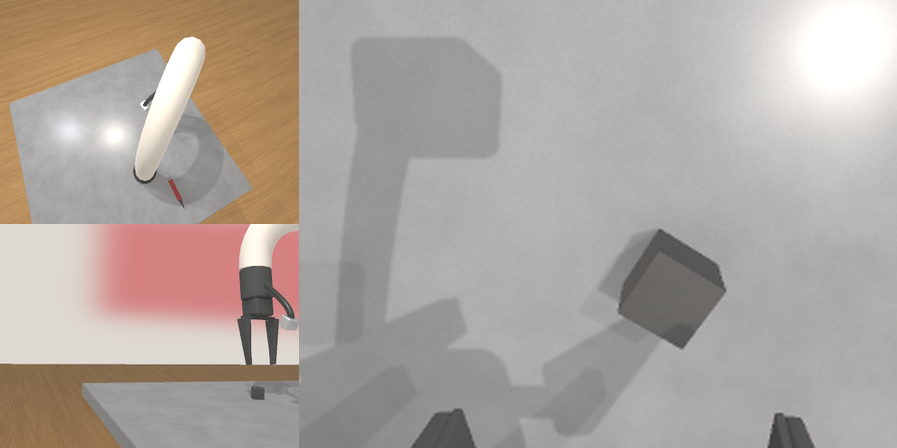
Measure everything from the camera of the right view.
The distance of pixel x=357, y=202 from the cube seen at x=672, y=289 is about 10.9 centimeters.
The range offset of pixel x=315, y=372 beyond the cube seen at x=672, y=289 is 5.3 centimeters.
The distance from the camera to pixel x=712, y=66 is 14.9 centimeters.
